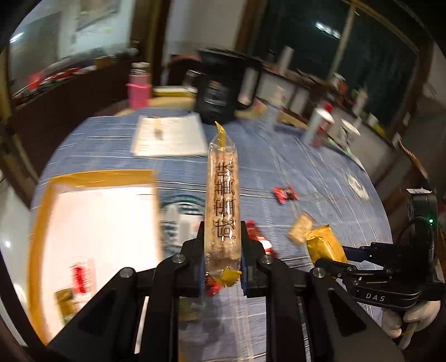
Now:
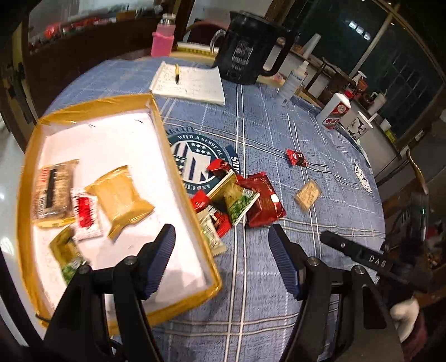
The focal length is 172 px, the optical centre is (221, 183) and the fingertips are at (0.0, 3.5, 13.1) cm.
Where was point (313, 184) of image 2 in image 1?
[305, 216]
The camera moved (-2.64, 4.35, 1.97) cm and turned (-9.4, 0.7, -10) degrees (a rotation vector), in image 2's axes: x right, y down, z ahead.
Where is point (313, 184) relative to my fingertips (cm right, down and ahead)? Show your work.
Match in image 1: (305, 216)
Lens distortion: too large to triangulate
Depth by eye ~ 31.6 cm
Right of the camera ~ 18.8 cm
Down from the camera ~ 0.1 cm
From the fingertips = (right, down, depth) - fingertips = (18.8, 0.1, 31.6) - (0.0, 3.5, 13.1) = (18.8, -3.4, 18.5) cm
Between the fingers? no
